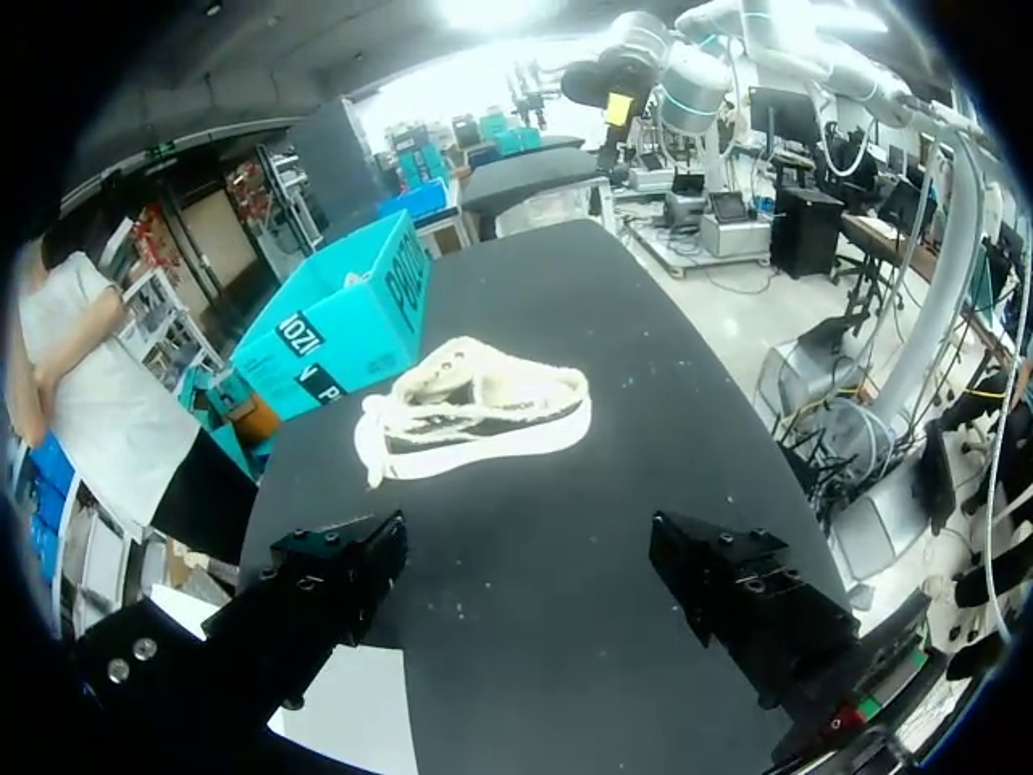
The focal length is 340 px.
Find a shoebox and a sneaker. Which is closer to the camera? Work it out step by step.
Shoebox: at (342, 326), depth ≈ 39.9 cm
Sneaker: at (481, 420), depth ≈ 29.1 cm
Compare the depths: 29.1 < 39.9
Answer: sneaker
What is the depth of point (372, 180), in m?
1.30
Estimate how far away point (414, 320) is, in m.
0.52
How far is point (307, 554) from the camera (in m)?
0.07
